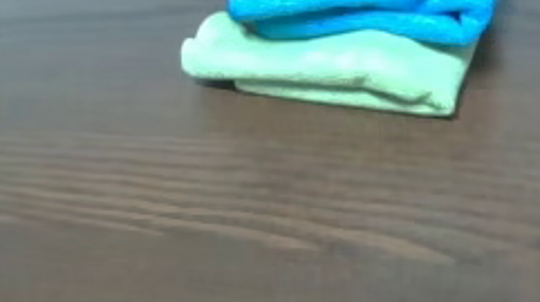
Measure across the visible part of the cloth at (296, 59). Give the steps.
Physical span ≈ 16.1 cm
Opposite edges: (182, 45), (460, 81)
Span in the image = √((460 − 182)² + (81 − 45)²) = 280 px
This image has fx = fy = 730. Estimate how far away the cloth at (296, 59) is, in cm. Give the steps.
Depth = focal length × physical span / span in the image = 730 × 16.1 / 280 = 42.0 cm
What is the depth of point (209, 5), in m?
0.532
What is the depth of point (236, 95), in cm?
43.8
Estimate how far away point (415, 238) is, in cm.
33.0
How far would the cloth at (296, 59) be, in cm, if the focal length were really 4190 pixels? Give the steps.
Depth = focal length × physical span / span in the image = 4190 × 16.1 / 280 = 240.9 cm
